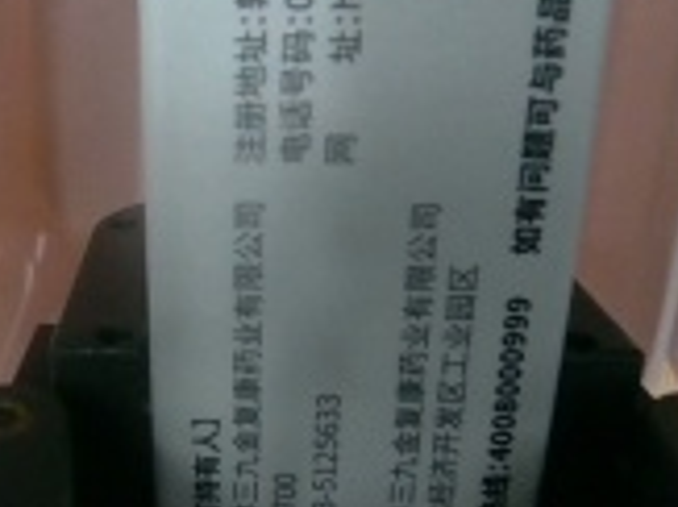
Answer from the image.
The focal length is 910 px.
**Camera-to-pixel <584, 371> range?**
The camera is 0.080 m from pixel <584, 371>.

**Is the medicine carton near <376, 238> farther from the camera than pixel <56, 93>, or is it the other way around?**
Pixel <56, 93>, it's more distant.

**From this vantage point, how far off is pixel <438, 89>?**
0.063 m, roughly.

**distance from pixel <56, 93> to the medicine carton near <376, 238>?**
They're about 0.238 m apart.

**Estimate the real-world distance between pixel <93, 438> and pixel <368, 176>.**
Straight line: 0.034 m.

